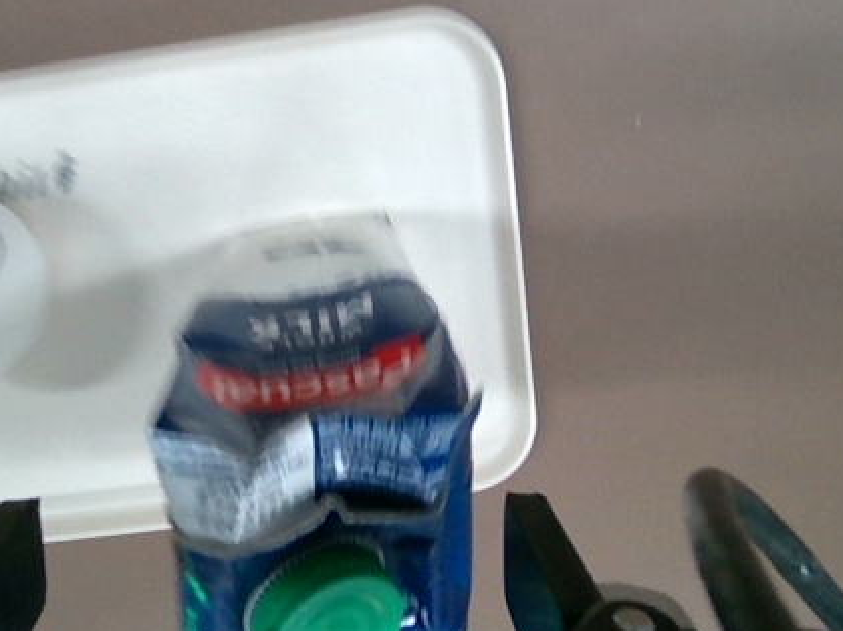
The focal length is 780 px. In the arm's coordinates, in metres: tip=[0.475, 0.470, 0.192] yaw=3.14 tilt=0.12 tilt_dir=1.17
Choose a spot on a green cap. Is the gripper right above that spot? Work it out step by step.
Green cap: pixel (323, 623)
Going straight down, the gripper lands at: (276, 494)
Error right in the image ≈ 0.010 m
Error up in the image ≈ -0.024 m
Image right, in the arm's axes = (cos(yaw), sin(yaw)) = (cos(3.14), sin(3.14)) = (-1.000, 0.002)
Image up, in the arm's axes = (-sin(yaw), cos(yaw)) = (-0.002, -1.000)
Move = error right · image right + error up · image up = 0.010 · (-1.000, 0.002) + (-0.024) · (-0.002, -1.000) = (-0.010, 0.024) m
New position = tip + move = (0.475, 0.470) + (-0.010, 0.024) = (0.465, 0.494) m
Length of the move = √((-0.010)² + 0.024²) = 0.026 m
Lined up (within 0.02 m)? 0.026 ≥ 0.02, so no
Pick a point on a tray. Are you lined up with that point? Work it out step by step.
Tray: pixel (134, 160)
Going straight down, the gripper lands at: (276, 494)
Error right in the image ≈ -0.078 m
Error up in the image ≈ 0.048 m
Image right, in the arm's axes = (cos(yaw), sin(yaw)) = (cos(3.14), sin(3.14)) = (-1.000, 0.002)
Image up, in the arm's axes = (-sin(yaw), cos(yaw)) = (-0.002, -1.000)
Move = error right · image right + error up · image up = -0.078 · (-1.000, 0.002) + 0.048 · (-0.002, -1.000) = (0.078, -0.048) m
New position = tip + move = (0.475, 0.470) + (0.078, -0.048) = (0.553, 0.422) m
Length of the move = √(0.078² + (-0.048)²) = 0.092 m
Lined up (within 0.02 m)? 0.092 ≥ 0.02, so no
